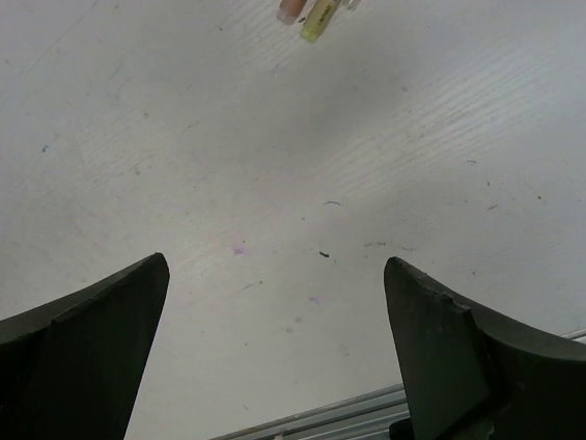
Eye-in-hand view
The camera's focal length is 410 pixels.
If I'm looking through this camera, how far away is the point at [149, 438] in cm? Answer in JSON.
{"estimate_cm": 49.1}
is the point at [158, 352] further away than 20 cm from cam
Answer in JSON.
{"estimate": true}
Need to know the nearer one: the point at [267, 416] or the point at [92, 227]. Answer in JSON.
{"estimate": "point at [92, 227]"}
Which one is farther, camera-wise: the point at [536, 89] or the point at [131, 382]? Answer in JSON.
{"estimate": "point at [536, 89]"}
Looking at this photo, what's the depth of the point at [470, 228] in cm? Answer in JSON.
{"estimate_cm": 28.7}
Tell me the distance between the point at [267, 416] and the point at [536, 89]. Measure in cm. Answer in JSON.
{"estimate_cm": 38.5}
